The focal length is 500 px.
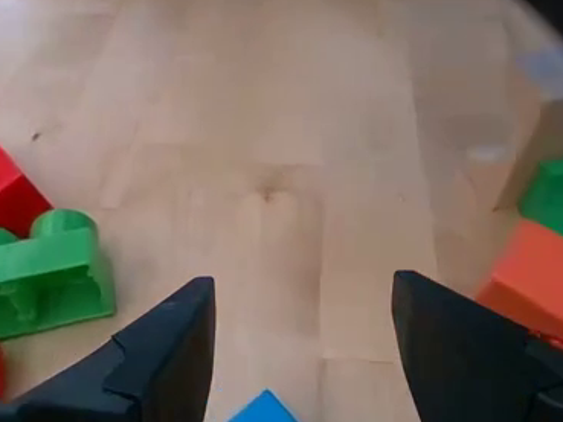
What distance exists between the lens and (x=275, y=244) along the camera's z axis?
21.1 cm

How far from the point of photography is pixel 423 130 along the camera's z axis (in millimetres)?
255

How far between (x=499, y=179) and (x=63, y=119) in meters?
0.220

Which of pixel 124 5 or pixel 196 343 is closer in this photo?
pixel 196 343

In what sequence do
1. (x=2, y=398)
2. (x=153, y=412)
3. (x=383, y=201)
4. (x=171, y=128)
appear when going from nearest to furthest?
1. (x=153, y=412)
2. (x=2, y=398)
3. (x=383, y=201)
4. (x=171, y=128)

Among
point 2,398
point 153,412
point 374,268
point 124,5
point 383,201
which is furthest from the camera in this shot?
point 124,5

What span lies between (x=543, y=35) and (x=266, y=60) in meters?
0.169

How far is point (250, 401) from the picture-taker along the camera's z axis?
0.553ft

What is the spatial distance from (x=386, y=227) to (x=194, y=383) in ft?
0.483

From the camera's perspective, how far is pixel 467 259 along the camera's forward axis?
205mm

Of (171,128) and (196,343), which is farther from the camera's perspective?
(171,128)

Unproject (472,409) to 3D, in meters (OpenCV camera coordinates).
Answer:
(0.028, 0.029, 0.073)

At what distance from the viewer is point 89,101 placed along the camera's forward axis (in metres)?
0.274

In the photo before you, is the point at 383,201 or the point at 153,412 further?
the point at 383,201

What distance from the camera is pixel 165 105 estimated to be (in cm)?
27.0

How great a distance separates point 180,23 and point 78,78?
78mm

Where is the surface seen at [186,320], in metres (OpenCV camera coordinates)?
(-0.016, 0.018, 0.081)

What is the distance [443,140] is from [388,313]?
10.2 cm

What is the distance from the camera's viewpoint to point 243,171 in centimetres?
23.8

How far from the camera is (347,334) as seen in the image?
0.184m

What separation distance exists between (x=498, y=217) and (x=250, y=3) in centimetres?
21.7

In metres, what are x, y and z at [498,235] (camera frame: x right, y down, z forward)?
(0.091, 0.010, 0.213)

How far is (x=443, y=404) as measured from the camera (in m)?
0.082
